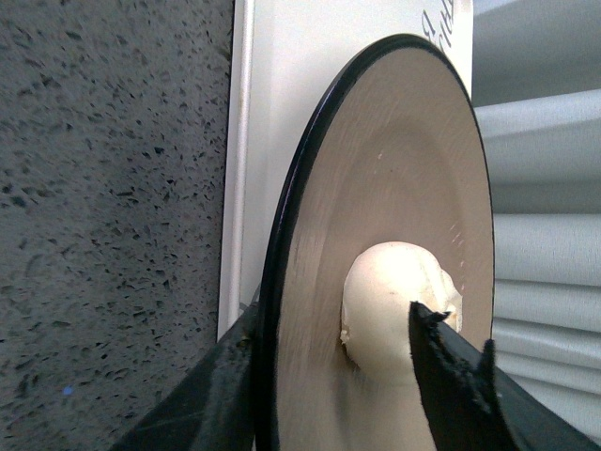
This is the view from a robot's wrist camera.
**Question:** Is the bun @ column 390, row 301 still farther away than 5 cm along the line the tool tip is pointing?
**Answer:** nope

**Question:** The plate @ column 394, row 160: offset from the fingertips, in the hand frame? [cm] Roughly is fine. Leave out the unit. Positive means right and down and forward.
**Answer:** (3, -1, 8)

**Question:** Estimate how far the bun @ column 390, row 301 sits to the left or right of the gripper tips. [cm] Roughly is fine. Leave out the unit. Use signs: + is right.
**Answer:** 2

